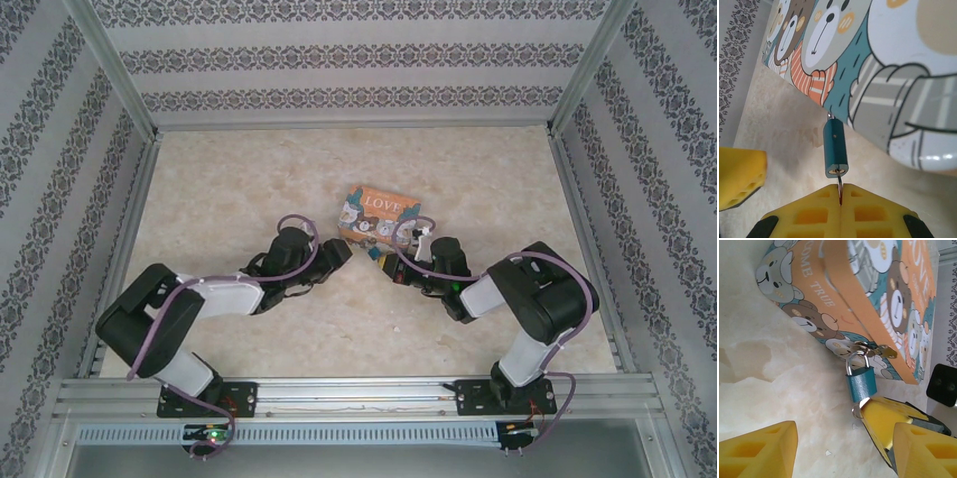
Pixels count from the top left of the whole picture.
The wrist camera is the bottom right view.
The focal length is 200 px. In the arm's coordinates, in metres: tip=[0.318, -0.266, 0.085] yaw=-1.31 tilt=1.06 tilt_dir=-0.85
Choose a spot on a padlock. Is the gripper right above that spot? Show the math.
Padlock: pixel (860, 382)
Spot straight below the gripper: (757, 407)
Gap right in the picture ≈ 0.062 m
Gap up in the picture ≈ 0.014 m
Picture right, in the arm's axes = (cos(yaw), sin(yaw)) = (cos(-1.31), sin(-1.31)) = (0.258, -0.966)
Picture up, in the arm's axes = (-sin(yaw), cos(yaw)) = (0.966, 0.258)
Move = gap right × picture right + gap up × picture up = 0.062 × (0.258, -0.966) + 0.014 × (0.966, 0.258) = (0.030, -0.056) m
New position = tip + move = (0.318, -0.266) + (0.030, -0.056) = (0.348, -0.322) m
Distance to move = √(0.030² + (-0.056)²) = 0.064 m
Lined up (within 0.02 m)? 0.064 ≥ 0.02, so no
